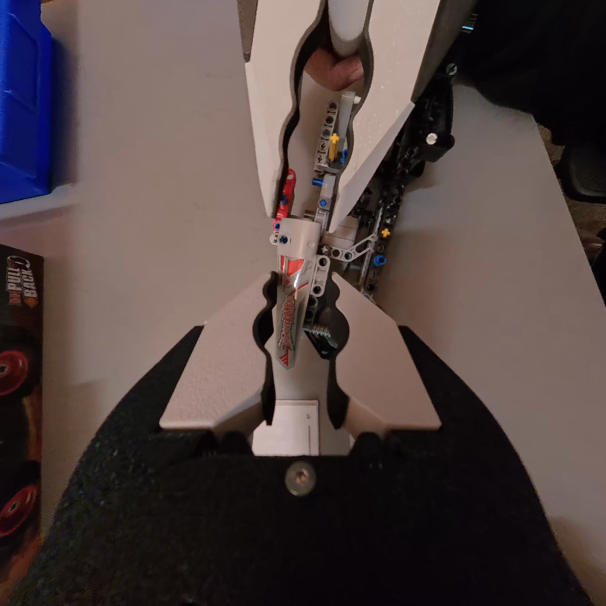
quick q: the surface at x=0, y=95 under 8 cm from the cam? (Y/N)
N.
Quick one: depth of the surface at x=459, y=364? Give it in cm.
Roughly 18 cm.
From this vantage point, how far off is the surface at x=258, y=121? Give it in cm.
Roughly 12 cm.
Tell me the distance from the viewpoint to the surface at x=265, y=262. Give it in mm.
Roughly 210 mm.
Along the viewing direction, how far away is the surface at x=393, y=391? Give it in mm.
Roughly 71 mm.
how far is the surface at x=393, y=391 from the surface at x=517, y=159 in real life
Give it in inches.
Roughly 9 in.
